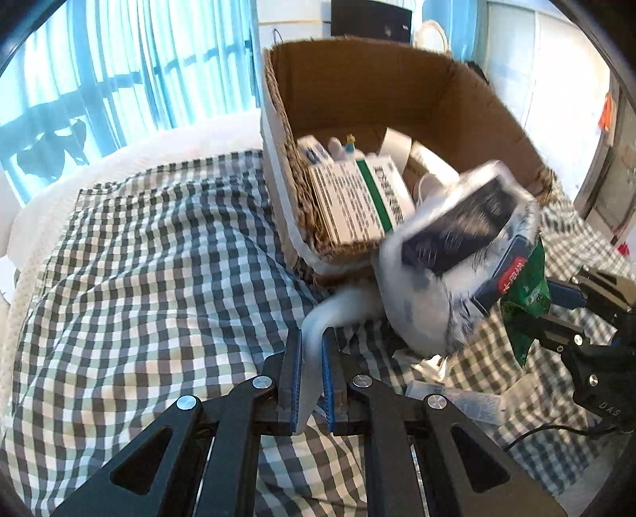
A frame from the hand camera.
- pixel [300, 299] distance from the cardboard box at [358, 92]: 9.3 inches
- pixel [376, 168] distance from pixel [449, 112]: 8.6 inches
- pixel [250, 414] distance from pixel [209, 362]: 5.0 inches
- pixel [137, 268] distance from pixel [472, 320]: 10.7 inches
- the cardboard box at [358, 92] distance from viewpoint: 8.6 inches
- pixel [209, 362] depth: 6.6 inches
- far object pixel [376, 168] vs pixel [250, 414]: pixel [376, 168]
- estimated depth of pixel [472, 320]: 3.8 inches
